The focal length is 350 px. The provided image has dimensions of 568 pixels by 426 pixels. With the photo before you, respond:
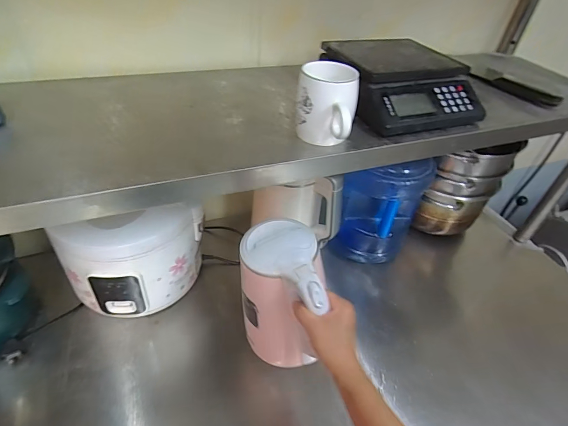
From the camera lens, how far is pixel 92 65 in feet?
2.075

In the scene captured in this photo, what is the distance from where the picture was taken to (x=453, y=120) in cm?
56.7

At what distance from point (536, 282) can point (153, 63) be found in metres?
1.108

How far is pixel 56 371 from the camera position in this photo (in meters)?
0.668

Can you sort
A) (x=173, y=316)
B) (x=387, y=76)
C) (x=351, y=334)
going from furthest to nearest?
(x=173, y=316) > (x=387, y=76) > (x=351, y=334)

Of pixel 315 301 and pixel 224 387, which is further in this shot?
pixel 224 387

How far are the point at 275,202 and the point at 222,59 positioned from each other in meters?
0.320

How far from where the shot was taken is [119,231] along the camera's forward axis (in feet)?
1.821

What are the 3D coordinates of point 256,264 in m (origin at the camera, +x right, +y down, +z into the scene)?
(-0.039, 0.074, 0.500)

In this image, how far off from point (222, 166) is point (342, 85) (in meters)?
0.190

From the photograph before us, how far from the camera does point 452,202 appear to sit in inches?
34.09

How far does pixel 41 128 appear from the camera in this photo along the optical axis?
47.6 cm

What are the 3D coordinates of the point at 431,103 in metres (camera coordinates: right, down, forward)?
(0.235, -0.175, 0.559)

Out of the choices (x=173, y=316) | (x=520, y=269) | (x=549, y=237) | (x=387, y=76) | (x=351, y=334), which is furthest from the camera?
(x=549, y=237)

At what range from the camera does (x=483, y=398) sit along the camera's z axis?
25.23 inches

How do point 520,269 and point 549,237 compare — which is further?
point 549,237

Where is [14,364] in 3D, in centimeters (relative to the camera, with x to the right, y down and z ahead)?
(-49.5, 27.9, 64.2)

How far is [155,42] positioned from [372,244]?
25.51 inches

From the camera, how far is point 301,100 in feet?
1.541

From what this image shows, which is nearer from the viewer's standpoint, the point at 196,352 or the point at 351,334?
the point at 351,334

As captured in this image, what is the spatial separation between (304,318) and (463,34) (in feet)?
2.688

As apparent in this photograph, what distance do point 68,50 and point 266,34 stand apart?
35.9cm

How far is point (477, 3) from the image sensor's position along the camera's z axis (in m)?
0.829
